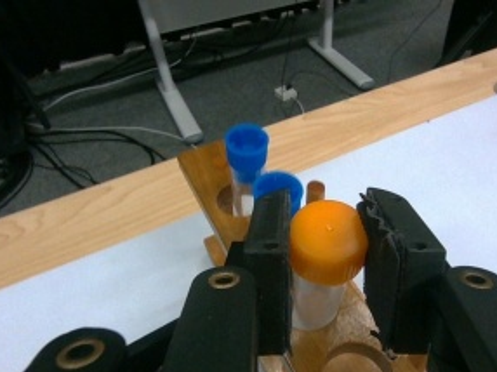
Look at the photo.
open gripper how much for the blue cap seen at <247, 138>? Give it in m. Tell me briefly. Probably around 0.014 m.
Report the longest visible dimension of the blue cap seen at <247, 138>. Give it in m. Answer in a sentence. It's about 0.021 m long.
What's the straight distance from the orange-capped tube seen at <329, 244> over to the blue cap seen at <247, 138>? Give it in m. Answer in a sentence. That's roughly 0.068 m.
